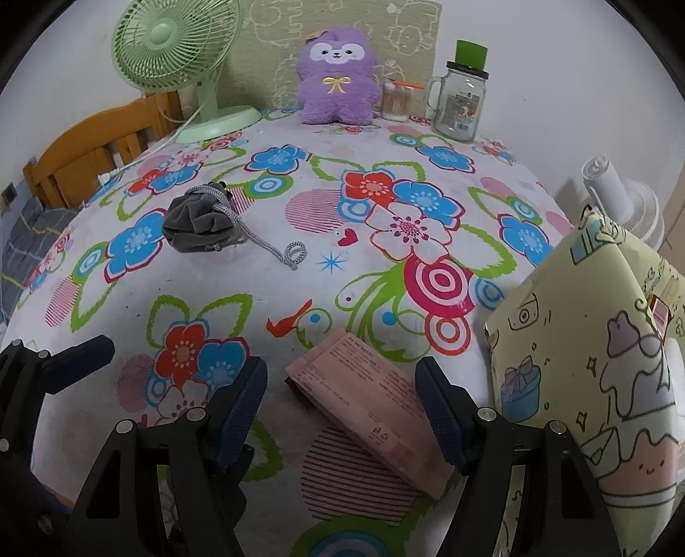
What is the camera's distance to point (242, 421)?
8.2 centimetres

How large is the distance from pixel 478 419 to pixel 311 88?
18.07 inches

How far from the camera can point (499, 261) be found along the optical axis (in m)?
0.185

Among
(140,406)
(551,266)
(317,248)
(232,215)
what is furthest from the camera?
(317,248)

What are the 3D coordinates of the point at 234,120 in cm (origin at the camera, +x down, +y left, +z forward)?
(-29.8, 18.2, 35.6)

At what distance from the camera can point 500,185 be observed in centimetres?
27.3

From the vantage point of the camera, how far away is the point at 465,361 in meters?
0.134

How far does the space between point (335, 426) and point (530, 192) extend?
37.0cm

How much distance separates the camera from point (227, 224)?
166 mm

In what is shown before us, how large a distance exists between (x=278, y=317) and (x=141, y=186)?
295 mm

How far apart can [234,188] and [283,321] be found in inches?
6.63

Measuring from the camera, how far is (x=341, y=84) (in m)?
0.318

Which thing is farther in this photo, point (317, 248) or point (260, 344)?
point (317, 248)

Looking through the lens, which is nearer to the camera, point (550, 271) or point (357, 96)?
point (550, 271)

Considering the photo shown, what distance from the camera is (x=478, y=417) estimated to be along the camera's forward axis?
0.231ft

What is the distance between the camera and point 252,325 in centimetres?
14.4

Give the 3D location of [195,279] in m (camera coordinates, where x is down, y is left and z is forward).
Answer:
(-0.010, 0.101, 0.164)

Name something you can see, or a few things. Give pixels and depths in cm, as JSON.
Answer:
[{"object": "worktop", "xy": [300, 266], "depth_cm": 17.3}, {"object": "pink packet", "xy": [368, 399], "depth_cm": 11.3}, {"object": "grey pouch", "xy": [199, 223], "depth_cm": 15.5}]
